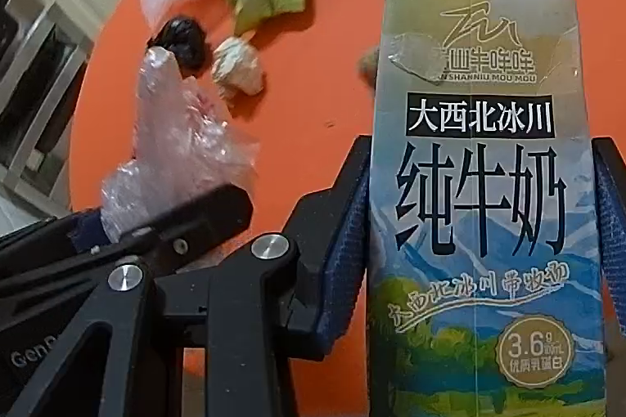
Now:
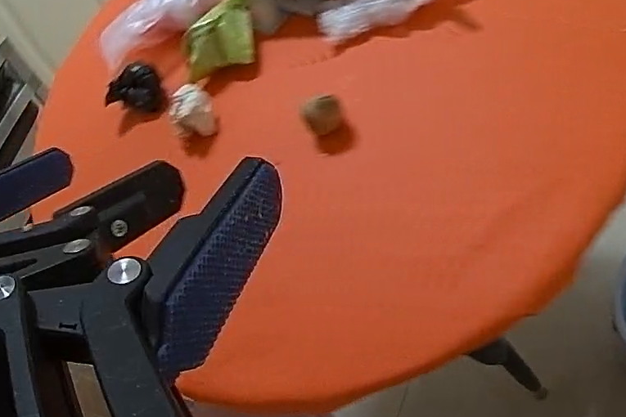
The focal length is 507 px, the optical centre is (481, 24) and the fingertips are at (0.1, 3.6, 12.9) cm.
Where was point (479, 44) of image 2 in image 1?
out of view
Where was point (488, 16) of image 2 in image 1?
out of view
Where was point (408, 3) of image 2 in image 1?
out of view
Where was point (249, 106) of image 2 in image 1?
[300, 60]
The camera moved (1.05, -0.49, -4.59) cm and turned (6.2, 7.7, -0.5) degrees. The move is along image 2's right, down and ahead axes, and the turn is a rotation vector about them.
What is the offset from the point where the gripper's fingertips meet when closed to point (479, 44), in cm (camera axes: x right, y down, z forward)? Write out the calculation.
Match in image 1: out of view, so can't triangulate
Estimated depth ≈ 33.7 cm
Right of the camera = (x - centre x) * depth / focal length = (479 - 481) * 33.7 / 507 = -0.1 cm
Down from the camera = (y - centre y) * depth / focal length = (44 - 24) * 33.7 / 507 = 1.3 cm
From the fingertips = (right, down, depth) - fingertips = (-0.1, 1.3, 33.7) - (0.1, 3.6, 12.9) = (-0.2, -2.3, 20.8) cm
If I closed now, would that point be between the fingertips? no
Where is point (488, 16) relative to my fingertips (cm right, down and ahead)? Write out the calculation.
Match in image 1: out of view, so can't triangulate
Estimated depth ≈ 35.5 cm
Right of the camera = (x - centre x) * depth / focal length = (488 - 481) * 35.5 / 507 = 0.5 cm
Down from the camera = (y - centre y) * depth / focal length = (16 - 24) * 35.5 / 507 = -0.6 cm
From the fingertips = (right, down, depth) - fingertips = (0.5, -0.6, 35.5) - (0.1, 3.6, 12.9) = (0.4, -4.2, 22.6) cm
If I closed now, would that point be between the fingertips? no
